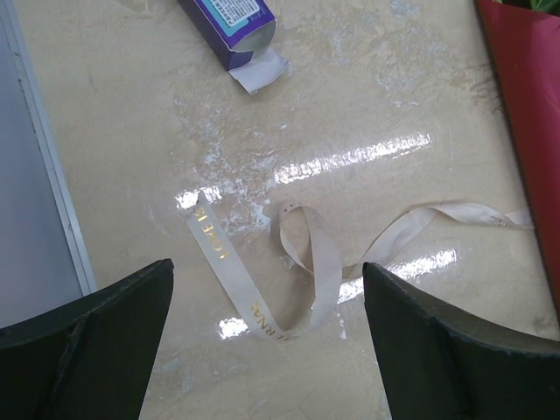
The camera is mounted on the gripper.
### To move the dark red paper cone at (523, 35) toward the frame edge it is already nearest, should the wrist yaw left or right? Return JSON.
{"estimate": "left"}

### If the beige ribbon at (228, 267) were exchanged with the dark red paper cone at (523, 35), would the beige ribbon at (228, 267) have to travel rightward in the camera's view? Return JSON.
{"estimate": "yes"}

